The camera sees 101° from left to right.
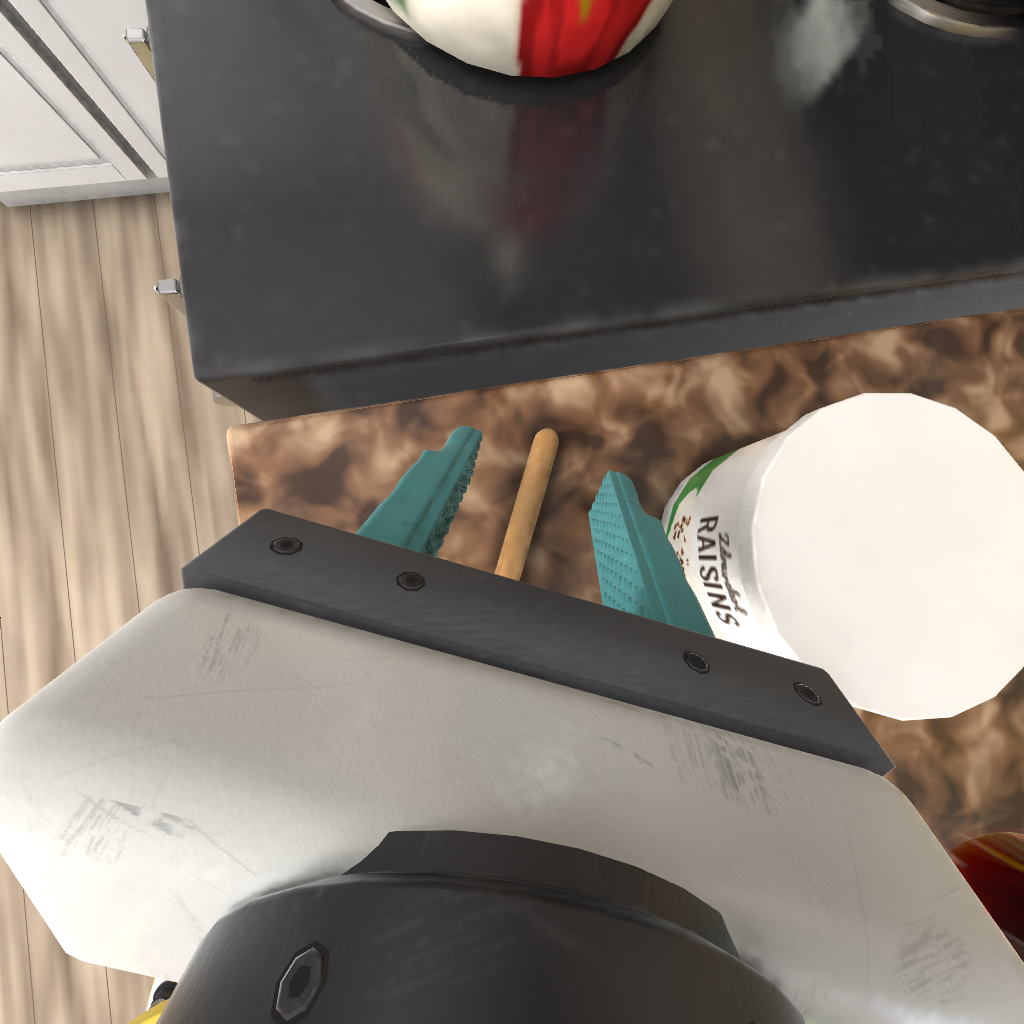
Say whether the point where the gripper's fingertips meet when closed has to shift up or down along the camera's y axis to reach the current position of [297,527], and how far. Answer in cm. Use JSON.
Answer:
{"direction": "down", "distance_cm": 1.9}

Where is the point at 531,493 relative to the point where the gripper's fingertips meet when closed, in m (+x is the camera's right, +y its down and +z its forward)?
(-0.002, 0.008, 0.013)

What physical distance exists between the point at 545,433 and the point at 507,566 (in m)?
0.066

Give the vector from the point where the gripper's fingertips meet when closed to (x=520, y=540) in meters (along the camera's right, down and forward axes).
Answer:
(-0.007, 0.030, 0.010)

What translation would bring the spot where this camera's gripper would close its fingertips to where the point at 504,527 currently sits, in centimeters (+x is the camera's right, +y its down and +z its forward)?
(-1.5, 2.4, 2.2)

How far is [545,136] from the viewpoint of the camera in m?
0.216

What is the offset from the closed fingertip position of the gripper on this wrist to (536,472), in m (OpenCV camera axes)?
(0.000, -0.002, 0.014)

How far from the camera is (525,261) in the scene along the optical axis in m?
0.209

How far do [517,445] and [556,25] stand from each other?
18.3 centimetres

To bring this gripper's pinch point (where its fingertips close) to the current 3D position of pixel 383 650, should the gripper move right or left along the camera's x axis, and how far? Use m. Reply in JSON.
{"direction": "left", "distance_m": 0.028}

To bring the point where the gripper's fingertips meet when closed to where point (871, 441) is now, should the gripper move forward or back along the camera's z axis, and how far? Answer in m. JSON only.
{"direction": "back", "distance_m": 0.043}

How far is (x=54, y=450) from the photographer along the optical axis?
1024 mm

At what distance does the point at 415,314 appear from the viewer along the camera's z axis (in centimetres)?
20.1

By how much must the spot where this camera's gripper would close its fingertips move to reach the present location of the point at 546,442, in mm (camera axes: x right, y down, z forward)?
(5, -17, 16)

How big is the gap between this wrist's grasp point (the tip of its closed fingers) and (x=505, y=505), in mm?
30

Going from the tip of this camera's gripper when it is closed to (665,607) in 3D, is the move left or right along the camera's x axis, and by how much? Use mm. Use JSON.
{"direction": "right", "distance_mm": 26}

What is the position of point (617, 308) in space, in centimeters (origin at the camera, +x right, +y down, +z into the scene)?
(5.3, -10.2, 21.0)

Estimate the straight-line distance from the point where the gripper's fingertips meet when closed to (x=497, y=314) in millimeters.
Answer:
85

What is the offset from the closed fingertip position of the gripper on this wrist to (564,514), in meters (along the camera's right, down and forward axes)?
(0.015, 0.018, 0.025)
